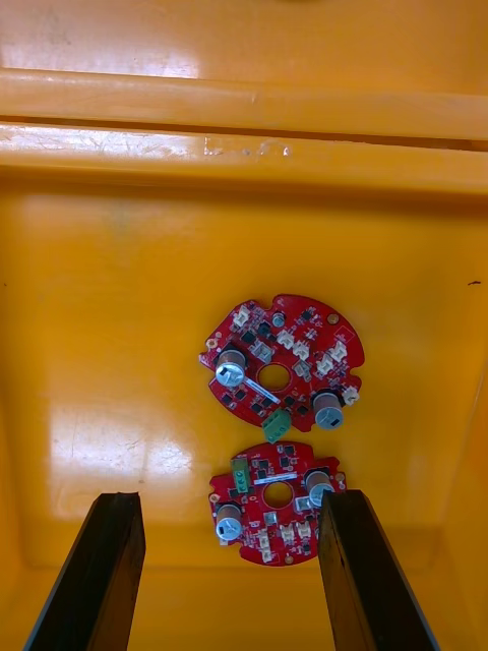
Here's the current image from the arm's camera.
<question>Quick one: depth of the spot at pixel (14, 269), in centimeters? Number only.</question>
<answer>22.2</answer>
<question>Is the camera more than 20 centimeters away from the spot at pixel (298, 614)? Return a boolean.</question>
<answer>true</answer>
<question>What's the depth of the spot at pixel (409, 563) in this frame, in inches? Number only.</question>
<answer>11.6</answer>
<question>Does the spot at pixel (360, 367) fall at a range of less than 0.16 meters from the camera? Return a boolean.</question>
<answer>false</answer>
